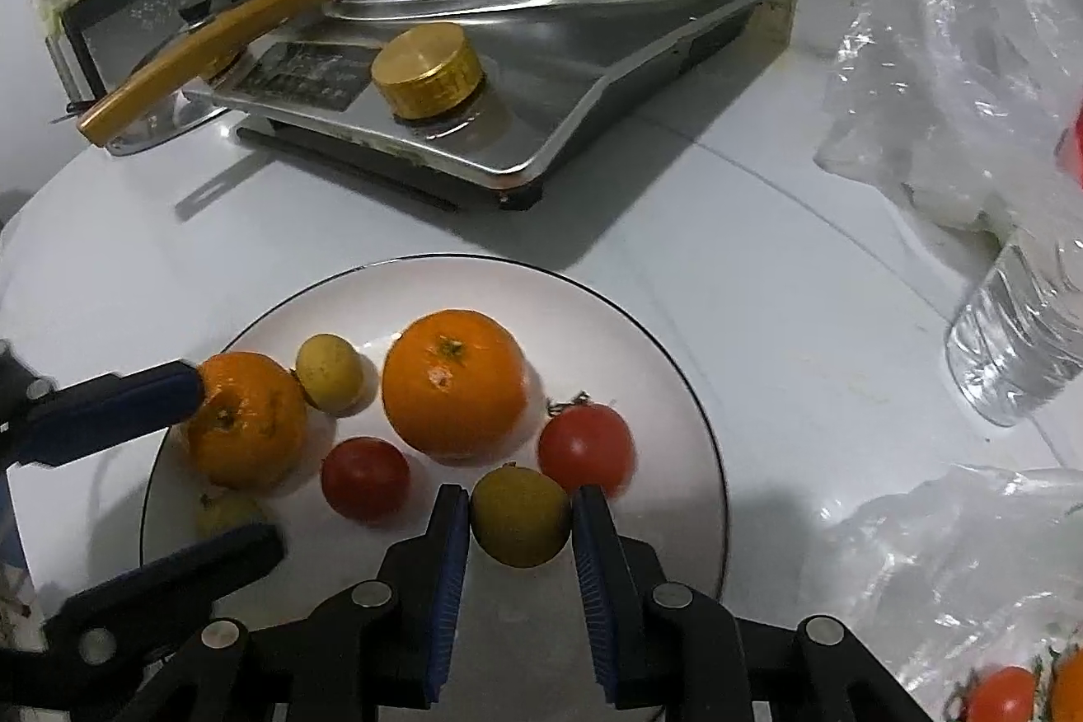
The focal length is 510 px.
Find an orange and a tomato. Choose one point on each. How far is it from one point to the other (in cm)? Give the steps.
Orange: at (454, 374), depth ~ 13.3 cm
Tomato: at (363, 475), depth ~ 13.2 cm
Offset in the image plane ~ 3.8 cm
Depth offset = 13.3 - 13.2 = 0.1 cm
Distance = sqrt(offset in the image plane**2 + depth offset**2) = sqrt(3.8**2 + 0.1**2) = 3.8 cm
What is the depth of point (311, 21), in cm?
24.8
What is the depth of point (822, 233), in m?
0.219
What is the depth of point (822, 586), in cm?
12.8
